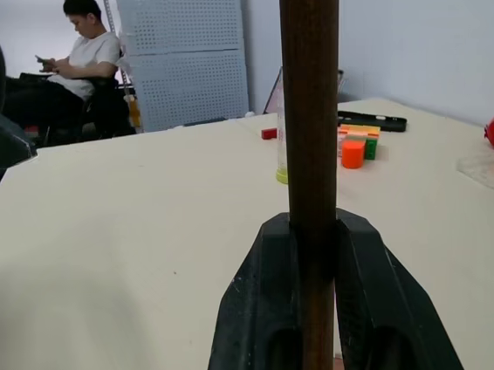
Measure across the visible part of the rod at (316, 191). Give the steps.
Physical size: about 1.1 cm
Endpoints: (289, 191), (335, 191)
Size in the image = 335 - 289 = 46 px
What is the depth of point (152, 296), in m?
0.284
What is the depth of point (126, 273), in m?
0.309
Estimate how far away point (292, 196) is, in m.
0.086
